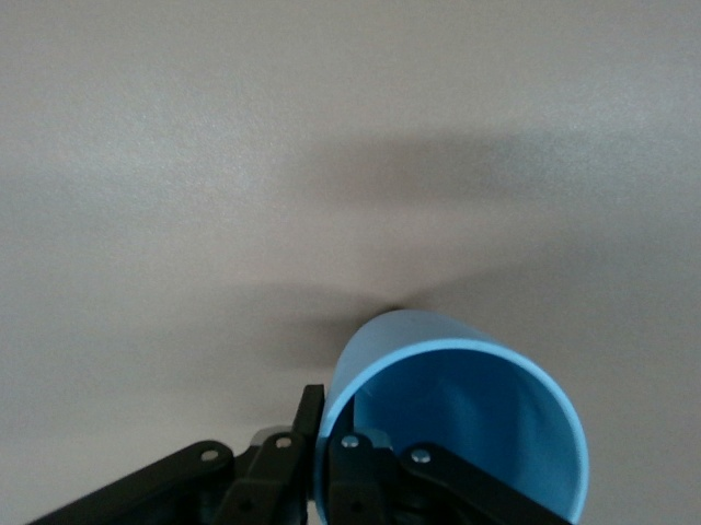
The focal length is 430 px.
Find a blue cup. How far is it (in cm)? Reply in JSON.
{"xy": [427, 377], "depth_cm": 21.8}
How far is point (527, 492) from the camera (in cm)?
14.6
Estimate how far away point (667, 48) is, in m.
0.190
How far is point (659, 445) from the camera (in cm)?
23.6
